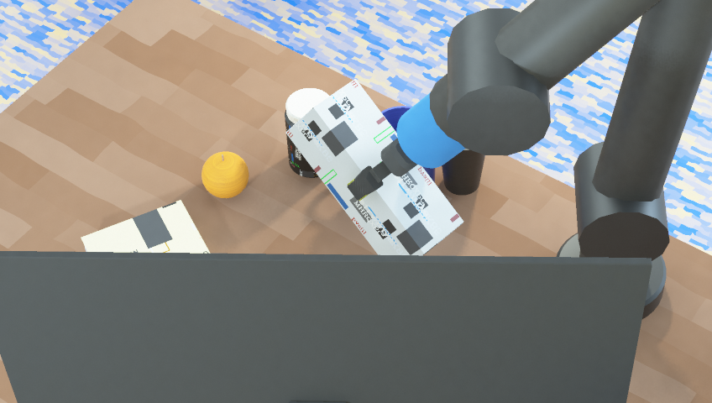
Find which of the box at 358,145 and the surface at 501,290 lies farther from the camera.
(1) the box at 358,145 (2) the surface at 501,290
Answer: 1
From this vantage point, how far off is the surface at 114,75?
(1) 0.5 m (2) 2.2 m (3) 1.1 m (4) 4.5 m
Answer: 2
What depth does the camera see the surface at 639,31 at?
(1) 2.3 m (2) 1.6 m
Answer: 2
